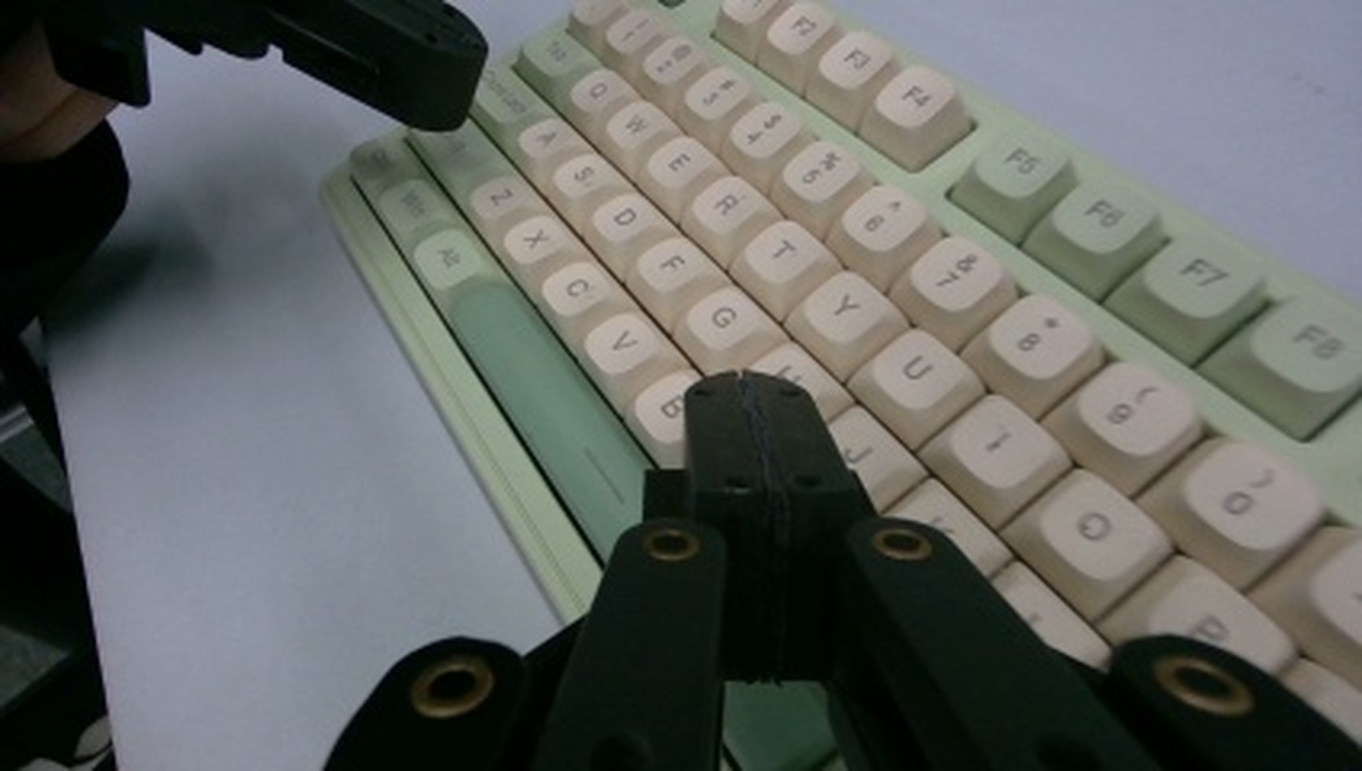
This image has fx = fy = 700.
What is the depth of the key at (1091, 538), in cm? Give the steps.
Actual size ≈ 1.7 cm
Edges: (1048, 582), (1127, 502)
Apparent size = √((1127 − 1048)² + (582 − 502)²) = 112 px
Depth = focal length × actual size / apparent size = 700 × 1.7 / 112 = 10.6 cm
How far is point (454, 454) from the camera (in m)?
0.171
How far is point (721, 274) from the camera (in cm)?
14.7
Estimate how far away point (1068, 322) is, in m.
0.121
